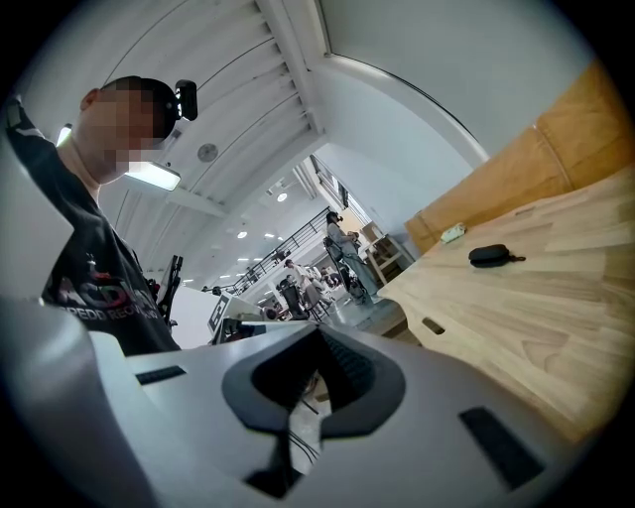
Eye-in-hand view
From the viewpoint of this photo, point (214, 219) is 206 cm away.
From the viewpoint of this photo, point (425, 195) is 106 cm away.
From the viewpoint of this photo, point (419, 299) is 53 cm away.
